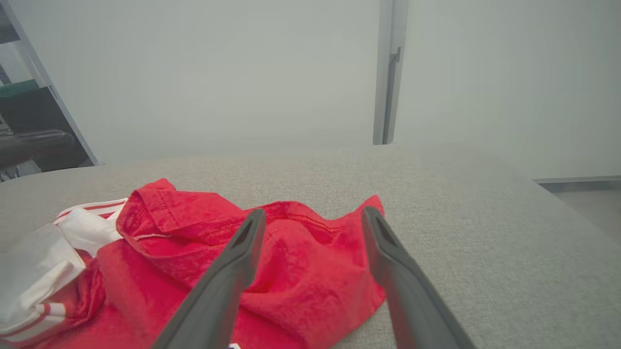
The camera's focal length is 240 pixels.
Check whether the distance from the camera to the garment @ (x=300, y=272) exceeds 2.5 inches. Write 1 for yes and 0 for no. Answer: 1
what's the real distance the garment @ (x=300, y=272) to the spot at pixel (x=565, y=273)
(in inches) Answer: Looks like 9.5 inches.
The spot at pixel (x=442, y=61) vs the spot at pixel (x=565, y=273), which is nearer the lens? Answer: The spot at pixel (x=565, y=273) is closer.
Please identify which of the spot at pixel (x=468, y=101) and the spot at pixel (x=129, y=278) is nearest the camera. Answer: The closer one is the spot at pixel (x=129, y=278).
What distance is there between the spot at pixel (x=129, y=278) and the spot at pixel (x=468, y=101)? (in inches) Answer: Best guess: 33.8 inches.
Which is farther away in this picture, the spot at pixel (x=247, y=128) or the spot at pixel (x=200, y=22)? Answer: I'd go with the spot at pixel (x=247, y=128).
